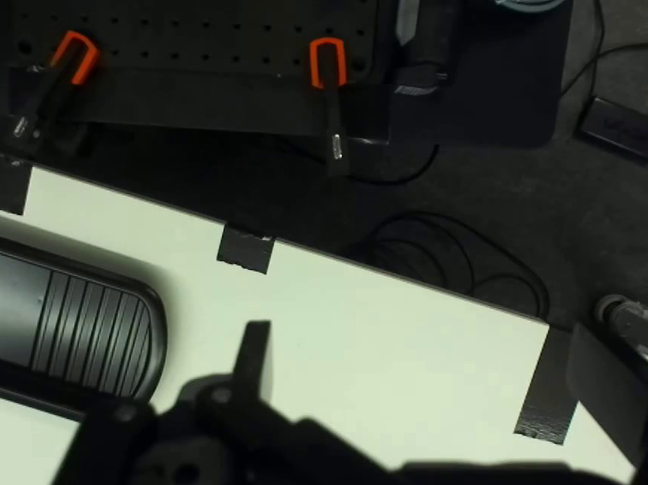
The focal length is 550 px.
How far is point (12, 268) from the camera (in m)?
0.535
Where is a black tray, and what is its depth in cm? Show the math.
Position in the image: (28, 325)
Opposite edges: (7, 398), (52, 254)
Span in pixels = sqrt((52 - 7)**2 + (398 - 254)**2) = 151 px
Physical span ~ 15.0 cm
Distance from the camera = focal length * physical span / span in pixels = 550 * 15.0 / 151 = 54.6 cm
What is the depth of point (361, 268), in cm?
52.5
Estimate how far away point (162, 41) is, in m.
0.493
